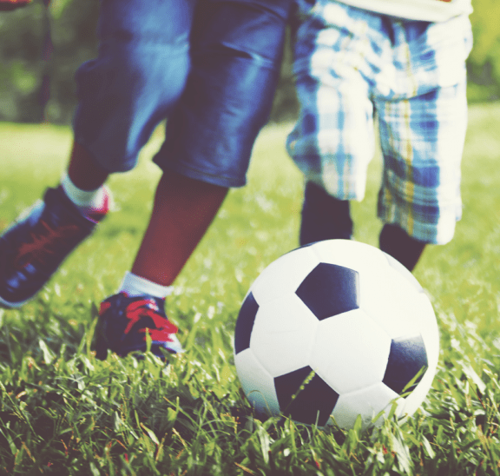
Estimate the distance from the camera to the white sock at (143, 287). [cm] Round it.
100 centimetres
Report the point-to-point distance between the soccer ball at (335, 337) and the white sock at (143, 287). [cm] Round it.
31 centimetres
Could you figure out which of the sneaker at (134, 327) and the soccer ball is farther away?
the sneaker
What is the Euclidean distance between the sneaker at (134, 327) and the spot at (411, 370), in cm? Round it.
36 centimetres
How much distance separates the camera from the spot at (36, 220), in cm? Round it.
104 centimetres
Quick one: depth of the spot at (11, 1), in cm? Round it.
94 centimetres
